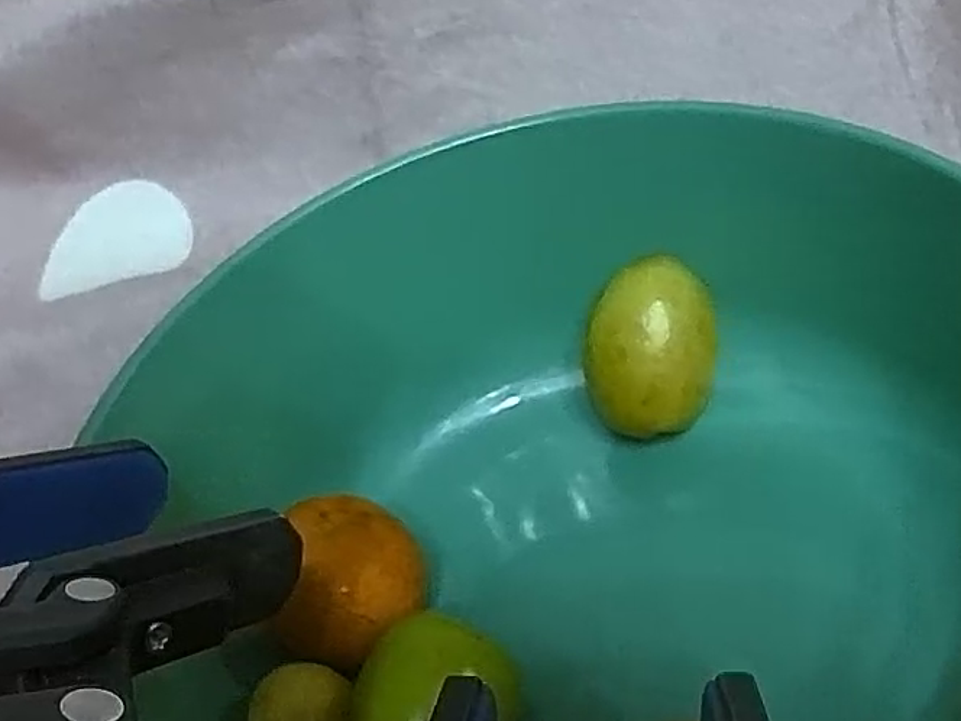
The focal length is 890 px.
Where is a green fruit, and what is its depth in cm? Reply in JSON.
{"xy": [421, 650], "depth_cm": 17.2}
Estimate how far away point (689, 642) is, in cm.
19.9
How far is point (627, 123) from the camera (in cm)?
19.9
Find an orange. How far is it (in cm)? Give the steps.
Location: (365, 565)
Endpoints: (343, 670), (360, 497)
Size in pixels = √((360 − 343)² + (670 − 497)²) = 174 px
Real size ≈ 3.9 cm
Depth = focal length × real size / size in pixels = 890 × 3.9 / 174 = 19.9 cm
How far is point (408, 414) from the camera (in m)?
0.231
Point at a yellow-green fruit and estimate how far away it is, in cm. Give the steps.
Location: (647, 362)
Endpoints: (649, 256), (649, 437)
Size in pixels = 437 − 256 = 181 px
Real size ≈ 4.5 cm
Depth = focal length × real size / size in pixels = 890 × 4.5 / 181 = 22.1 cm
